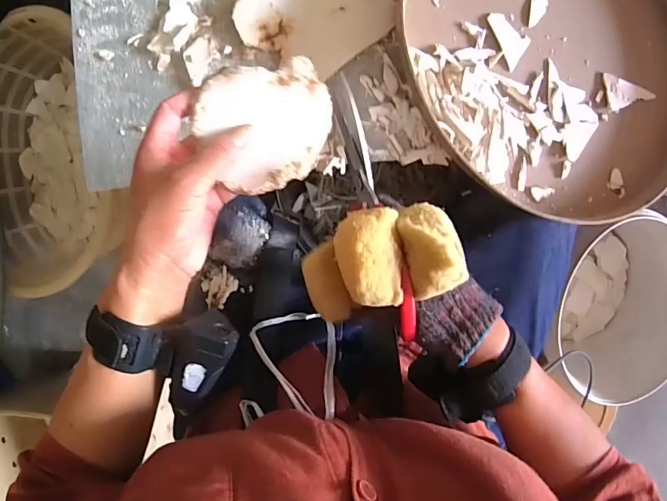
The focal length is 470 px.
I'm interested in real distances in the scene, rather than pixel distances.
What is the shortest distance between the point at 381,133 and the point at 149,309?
0.245m

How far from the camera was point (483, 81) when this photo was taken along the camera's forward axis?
35.9 centimetres

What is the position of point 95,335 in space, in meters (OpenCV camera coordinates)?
(-0.148, 0.054, 0.261)

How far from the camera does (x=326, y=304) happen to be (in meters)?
0.368

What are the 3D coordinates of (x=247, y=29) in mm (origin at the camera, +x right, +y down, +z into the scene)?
(-70, -200, 380)

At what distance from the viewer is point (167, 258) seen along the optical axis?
0.266m

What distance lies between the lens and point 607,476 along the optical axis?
0.854 ft

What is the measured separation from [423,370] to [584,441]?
14.1cm

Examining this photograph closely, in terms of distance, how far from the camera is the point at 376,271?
0.271 metres

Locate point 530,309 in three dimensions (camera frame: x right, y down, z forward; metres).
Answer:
(0.186, 0.053, 0.403)

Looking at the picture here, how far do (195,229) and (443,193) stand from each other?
1.419 ft

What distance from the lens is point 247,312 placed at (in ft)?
1.404

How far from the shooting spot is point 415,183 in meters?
0.626

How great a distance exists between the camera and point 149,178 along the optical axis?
0.871 ft

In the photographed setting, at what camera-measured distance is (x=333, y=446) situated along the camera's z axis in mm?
239
